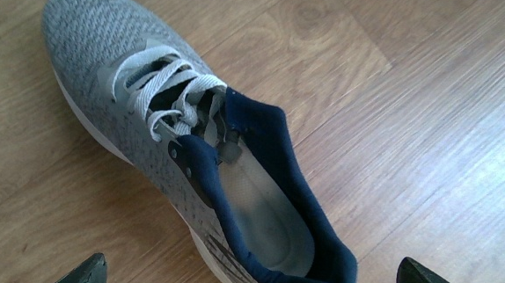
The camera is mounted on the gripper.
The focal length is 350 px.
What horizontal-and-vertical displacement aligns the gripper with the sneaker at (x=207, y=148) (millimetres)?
16 millimeters left, then 1 millimeter up
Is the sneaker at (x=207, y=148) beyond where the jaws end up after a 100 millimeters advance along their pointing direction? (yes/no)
no
